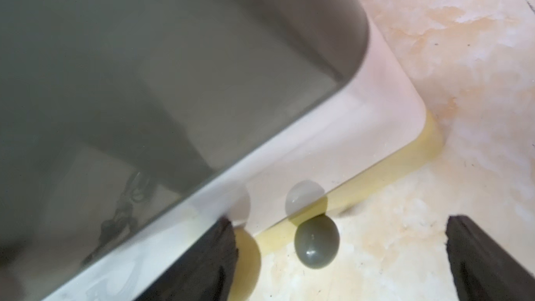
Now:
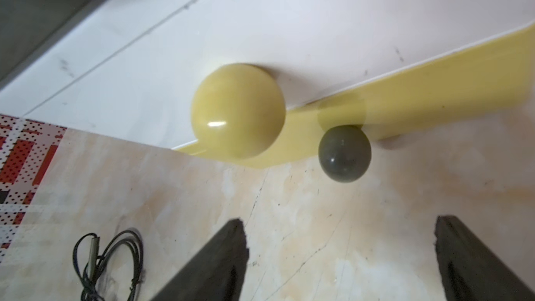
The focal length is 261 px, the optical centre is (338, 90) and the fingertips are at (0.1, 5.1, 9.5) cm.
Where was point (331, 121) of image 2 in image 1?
[301, 219]
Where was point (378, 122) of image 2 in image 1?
[338, 205]
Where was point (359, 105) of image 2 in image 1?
[323, 203]
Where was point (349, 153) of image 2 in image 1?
[321, 244]
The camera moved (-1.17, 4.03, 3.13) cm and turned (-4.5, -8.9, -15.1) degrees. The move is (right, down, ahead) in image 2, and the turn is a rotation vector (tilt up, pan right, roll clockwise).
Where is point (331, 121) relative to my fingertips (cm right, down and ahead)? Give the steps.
Same point in image 1: (301, 219)
Lens distortion: small, but non-square pixels can throw off triangulation
Depth ≈ 13.3 cm
Right of the camera = (x − centre x) × depth ÷ focal length = (331 − 338) × 13.3 ÷ 261 = -0.4 cm
Down from the camera = (y − centre y) × depth ÷ focal length = (121 − 90) × 13.3 ÷ 261 = 1.6 cm
Offset = (right, down, depth) − fingertips = (-0.4, 1.6, 13.3) − (0.1, 5.1, 9.5) = (-0.5, -3.5, 3.8) cm
Is that point where the fingertips would close? no
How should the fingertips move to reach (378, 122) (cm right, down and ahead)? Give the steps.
Same point in image 1: (338, 205)
Lens distortion: small, but non-square pixels can throw off triangulation
Depth ≈ 14.0 cm
Right of the camera = (x − centre x) × depth ÷ focal length = (378 − 338) × 14.0 ÷ 261 = 2.1 cm
Down from the camera = (y − centre y) × depth ÷ focal length = (122 − 90) × 14.0 ÷ 261 = 1.7 cm
Offset = (right, down, depth) − fingertips = (2.1, 1.7, 14.0) − (0.1, 5.1, 9.5) = (2.0, -3.4, 4.5) cm
Is that point where the fingertips would close? no
